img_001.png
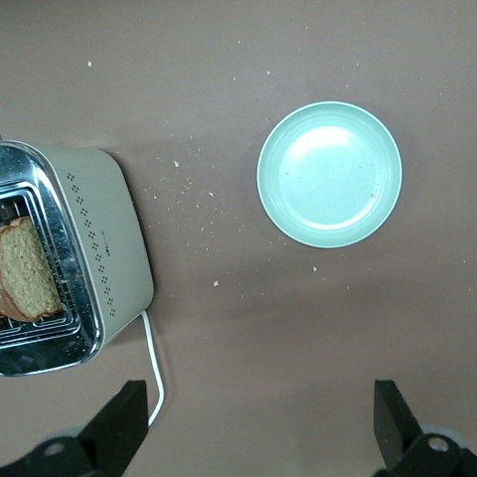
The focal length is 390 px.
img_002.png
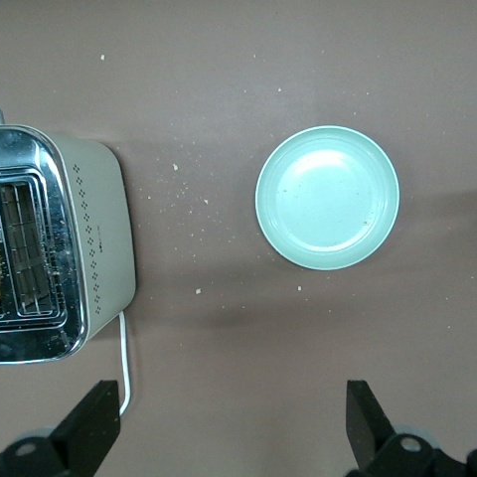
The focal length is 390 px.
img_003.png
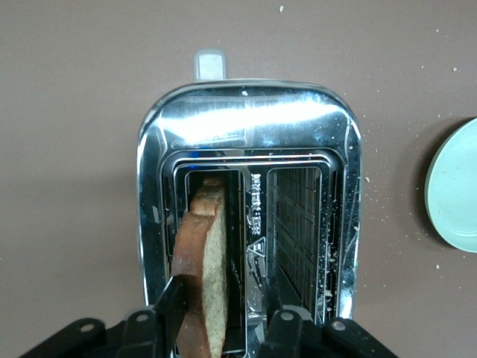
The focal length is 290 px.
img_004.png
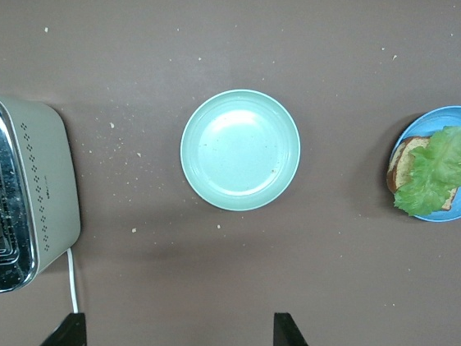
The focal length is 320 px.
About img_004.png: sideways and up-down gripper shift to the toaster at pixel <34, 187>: 19.8 centimetres to the left / 5.6 centimetres up
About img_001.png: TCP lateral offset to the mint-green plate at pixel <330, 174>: 7.2 centimetres to the right
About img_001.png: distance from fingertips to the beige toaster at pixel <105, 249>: 35.2 centimetres
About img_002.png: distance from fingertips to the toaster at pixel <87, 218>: 32.0 centimetres
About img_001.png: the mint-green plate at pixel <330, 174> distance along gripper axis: 39.3 centimetres
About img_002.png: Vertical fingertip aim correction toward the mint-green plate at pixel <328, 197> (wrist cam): up
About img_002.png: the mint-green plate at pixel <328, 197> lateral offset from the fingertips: 10.9 centimetres to the right
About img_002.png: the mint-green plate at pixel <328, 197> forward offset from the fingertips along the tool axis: 39.4 centimetres
